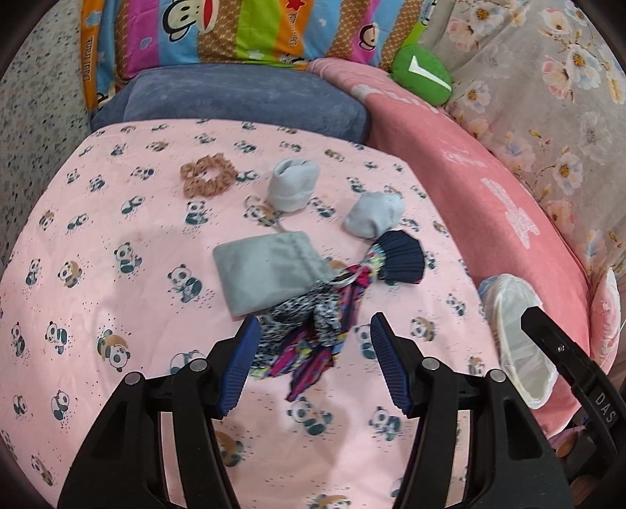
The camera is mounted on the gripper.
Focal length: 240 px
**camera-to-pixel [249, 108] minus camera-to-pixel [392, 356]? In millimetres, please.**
Approx. 399 millimeters

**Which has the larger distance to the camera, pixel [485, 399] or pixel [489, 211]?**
Pixel [489, 211]

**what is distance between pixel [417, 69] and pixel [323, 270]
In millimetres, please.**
Approx. 1248 millimeters

